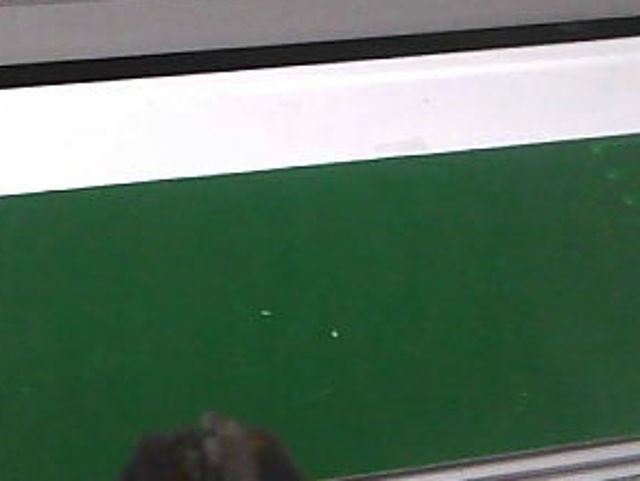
Would you say the spot at (357, 206) sits under 20 centimetres away from the camera?
No.
What's the depth of the spot at (309, 381) in this frame, in cm?
The distance between the lens and the spot at (309, 381) is 36.0 centimetres.
how much farther is the spot at (627, 270) compared to the spot at (398, 429)
(in cm)
With the spot at (398, 429) set to zero depth, the spot at (627, 270) sits at 6.9 centimetres.
please estimate depth for the spot at (121, 315)
(in cm)
In this image, the depth of the spot at (121, 315) is roughly 37.1 centimetres.
How far would I have to move to get from the spot at (309, 381) to the spot at (64, 145) in a straight line, in cm?
The distance separating the spot at (309, 381) and the spot at (64, 145) is roughly 23.8 centimetres.
